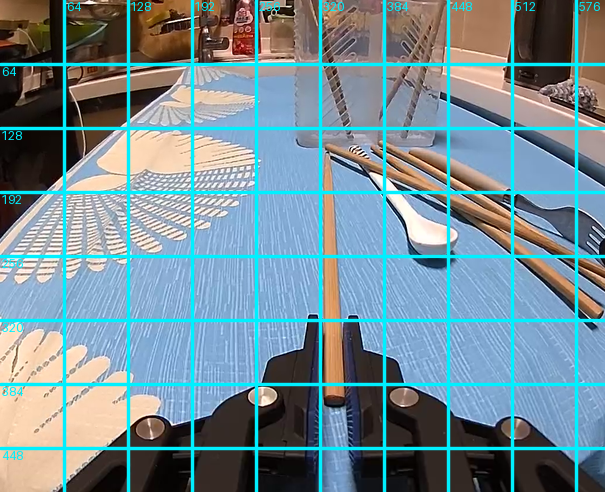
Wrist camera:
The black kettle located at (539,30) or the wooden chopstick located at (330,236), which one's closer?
the wooden chopstick
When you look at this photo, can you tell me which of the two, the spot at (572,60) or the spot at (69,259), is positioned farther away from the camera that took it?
the spot at (572,60)
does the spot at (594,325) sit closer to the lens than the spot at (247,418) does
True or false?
false
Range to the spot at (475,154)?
around 12.7 inches
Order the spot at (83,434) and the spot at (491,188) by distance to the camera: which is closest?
the spot at (83,434)
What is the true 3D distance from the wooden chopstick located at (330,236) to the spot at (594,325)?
around 5.6 inches
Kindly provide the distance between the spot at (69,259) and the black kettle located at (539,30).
around 32.0 inches
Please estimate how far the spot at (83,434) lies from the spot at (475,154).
around 14.6 inches
